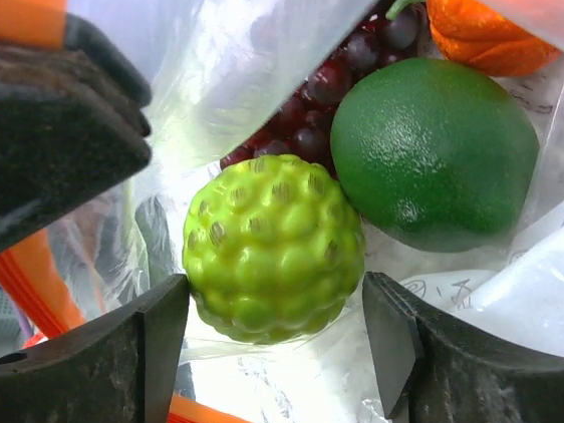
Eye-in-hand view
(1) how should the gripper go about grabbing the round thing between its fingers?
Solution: close gently on both sides and keep the loose plastic out of the fingers.
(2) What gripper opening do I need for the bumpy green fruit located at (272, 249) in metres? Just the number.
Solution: 0.07
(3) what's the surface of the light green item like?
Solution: it's shiny and covered in rounded bumps, some with brownish tips.
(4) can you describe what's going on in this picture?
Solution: a gripper with dark fingers is reaching toward some produce-like items surrounded by pale, see-through plastic. there's a light green knobbly one, a smoother dark green one, a cluster of dark red grape-like balls and part of something orange.
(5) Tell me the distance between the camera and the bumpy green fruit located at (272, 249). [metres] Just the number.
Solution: 0.13
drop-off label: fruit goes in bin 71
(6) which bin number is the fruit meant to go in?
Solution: bin 71
